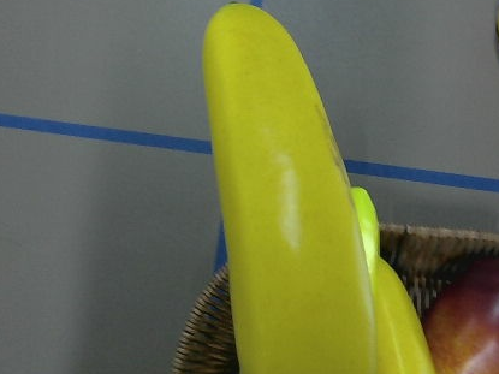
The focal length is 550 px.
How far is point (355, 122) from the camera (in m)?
0.434
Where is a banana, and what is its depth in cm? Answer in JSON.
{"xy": [301, 288], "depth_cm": 13.8}
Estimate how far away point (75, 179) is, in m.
0.420
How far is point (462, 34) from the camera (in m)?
0.451
